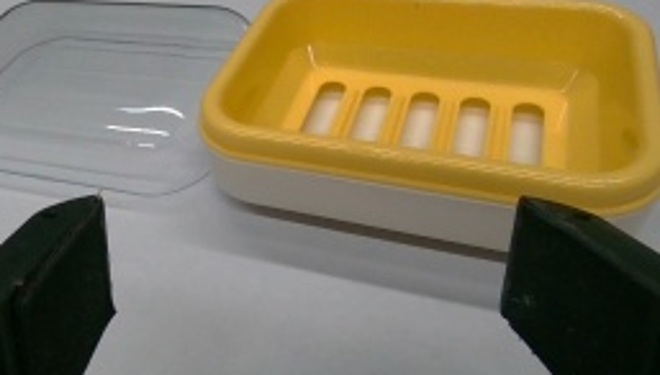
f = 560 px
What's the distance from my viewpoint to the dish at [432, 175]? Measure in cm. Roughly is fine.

15 cm

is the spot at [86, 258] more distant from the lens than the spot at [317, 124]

No

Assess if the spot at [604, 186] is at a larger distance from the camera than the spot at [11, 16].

No

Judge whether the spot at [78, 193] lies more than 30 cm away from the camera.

No

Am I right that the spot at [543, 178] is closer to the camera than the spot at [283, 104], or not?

Yes

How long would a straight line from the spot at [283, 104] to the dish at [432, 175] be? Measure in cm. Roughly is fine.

8 cm

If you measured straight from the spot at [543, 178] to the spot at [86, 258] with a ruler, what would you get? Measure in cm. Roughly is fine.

11 cm

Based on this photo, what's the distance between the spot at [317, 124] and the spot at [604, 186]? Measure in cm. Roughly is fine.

10 cm

